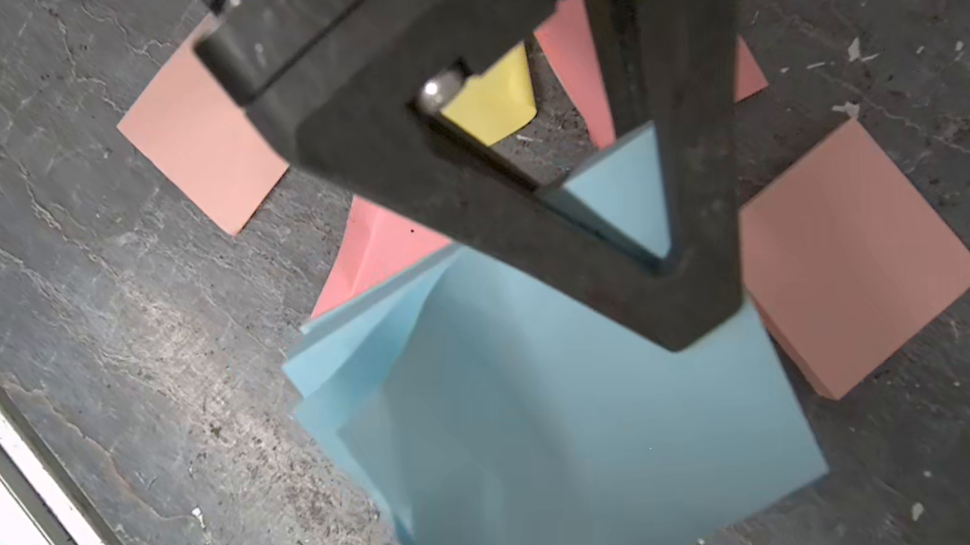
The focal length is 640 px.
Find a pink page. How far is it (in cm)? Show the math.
Location: (188, 127)
Edge pixels: (160, 71), (275, 183)
Span in the image = sqrt((275 - 160)**2 + (183 - 71)**2) = 161 px
Real span ~ 7.3 cm
Depth = focal length * real span / span in the image = 640 * 7.3 / 161 = 29.0 cm
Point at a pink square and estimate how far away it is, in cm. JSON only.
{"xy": [861, 265], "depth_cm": 26.4}
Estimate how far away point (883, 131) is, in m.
0.28
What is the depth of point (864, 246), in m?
0.26
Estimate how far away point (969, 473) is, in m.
0.27
